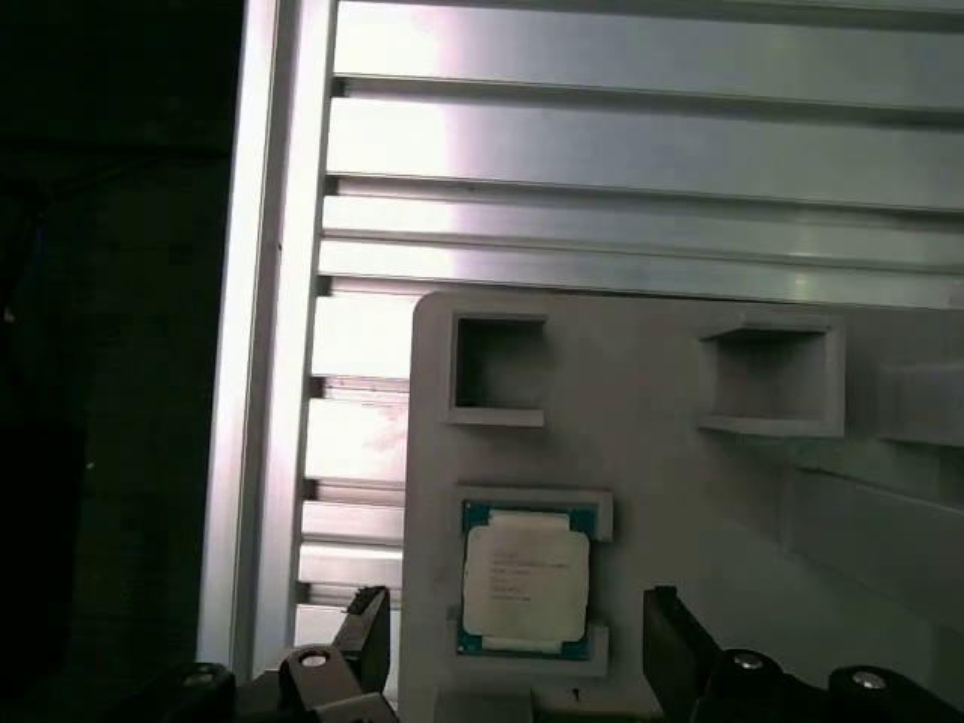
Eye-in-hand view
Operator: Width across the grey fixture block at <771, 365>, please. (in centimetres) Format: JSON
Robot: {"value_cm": 4.9}
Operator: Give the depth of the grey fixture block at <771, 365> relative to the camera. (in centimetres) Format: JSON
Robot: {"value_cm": 21.8}
